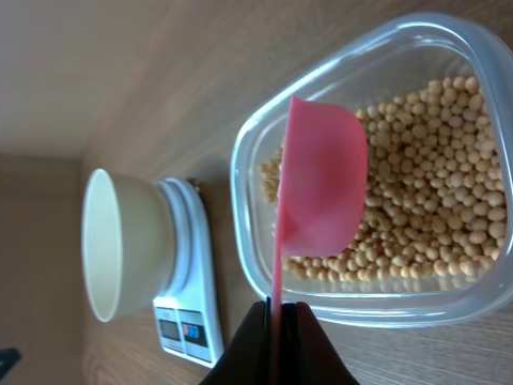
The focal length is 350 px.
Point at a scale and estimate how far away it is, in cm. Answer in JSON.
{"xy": [186, 314], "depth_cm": 39.8}
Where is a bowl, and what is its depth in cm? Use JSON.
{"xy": [127, 228], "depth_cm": 32.6}
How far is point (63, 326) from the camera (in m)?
0.980
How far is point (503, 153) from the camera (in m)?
0.105
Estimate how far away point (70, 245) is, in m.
1.024
